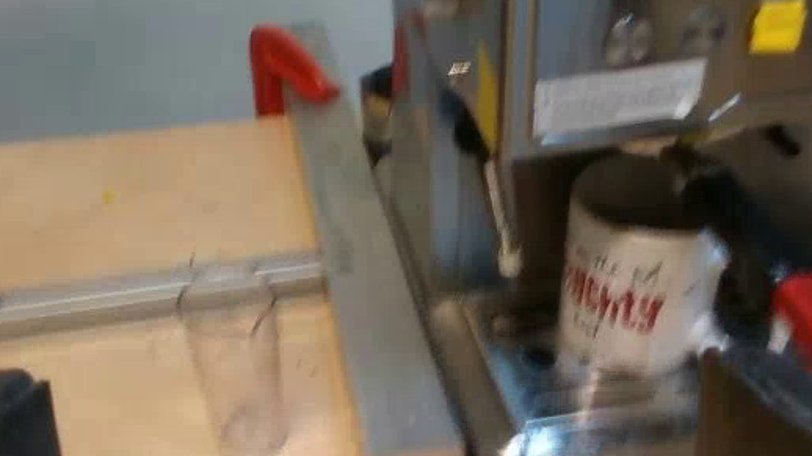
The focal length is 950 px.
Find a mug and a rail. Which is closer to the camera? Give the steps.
Mug: at (621, 285), depth ≈ 48.2 cm
Rail: at (82, 301), depth ≈ 63.5 cm
Compare the depths: 48.2 < 63.5
Closer: mug
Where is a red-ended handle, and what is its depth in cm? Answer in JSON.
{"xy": [809, 318], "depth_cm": 34.8}
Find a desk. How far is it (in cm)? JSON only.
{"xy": [82, 207], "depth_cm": 75.1}
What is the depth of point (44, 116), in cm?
117.1
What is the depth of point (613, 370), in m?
0.516
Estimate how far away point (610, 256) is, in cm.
47.6
